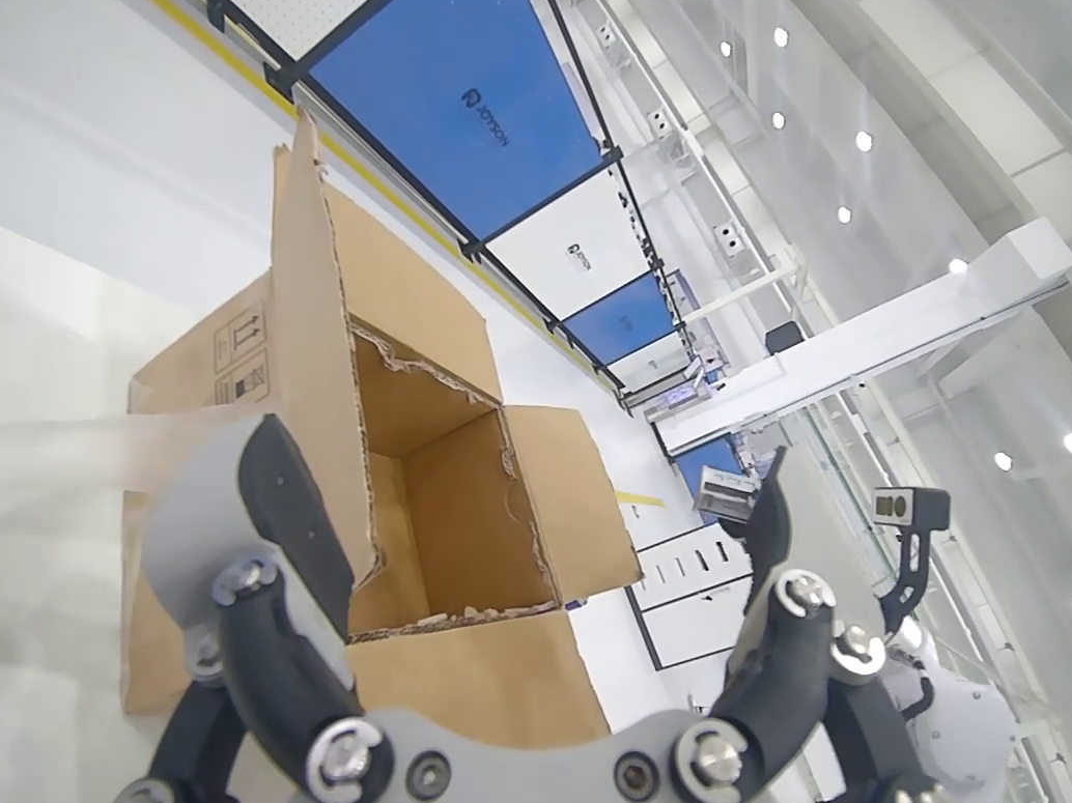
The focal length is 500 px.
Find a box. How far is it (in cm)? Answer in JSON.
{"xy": [464, 506], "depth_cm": 55.0}
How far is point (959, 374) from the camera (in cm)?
563.2
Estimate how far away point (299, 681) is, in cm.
7.0
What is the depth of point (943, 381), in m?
5.78
